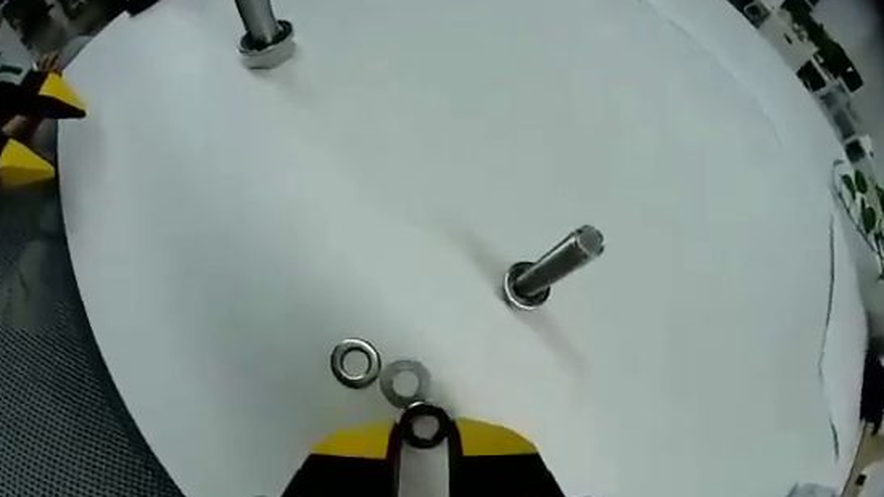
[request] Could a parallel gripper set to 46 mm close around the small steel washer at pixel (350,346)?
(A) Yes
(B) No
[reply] A
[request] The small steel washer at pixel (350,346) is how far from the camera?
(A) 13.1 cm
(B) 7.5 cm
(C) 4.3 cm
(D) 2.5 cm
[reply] A
